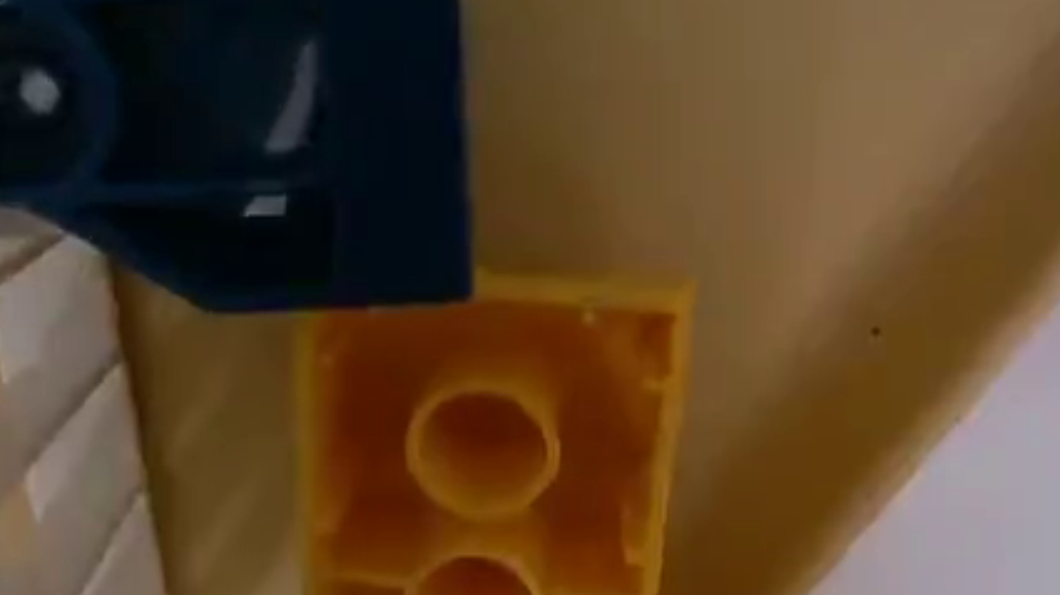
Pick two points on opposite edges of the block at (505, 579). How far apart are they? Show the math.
Actual size ≈ 3.1 cm
Edge pixels: (309, 566), (654, 590)
Size in pixels = √((654 − 309)² + (590 − 566)²) = 346 px
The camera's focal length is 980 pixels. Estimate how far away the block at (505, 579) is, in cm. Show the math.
Distance from the camera = focal length × actual size / size in pixels = 980 × 3.1 / 346 = 8.8 cm
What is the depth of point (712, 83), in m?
0.09
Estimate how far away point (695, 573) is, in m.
0.11
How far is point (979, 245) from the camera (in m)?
0.09
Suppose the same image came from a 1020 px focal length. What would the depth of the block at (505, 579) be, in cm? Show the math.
Distance from the camera = focal length × actual size / size in pixels = 1020 × 3.1 / 346 = 9.1 cm
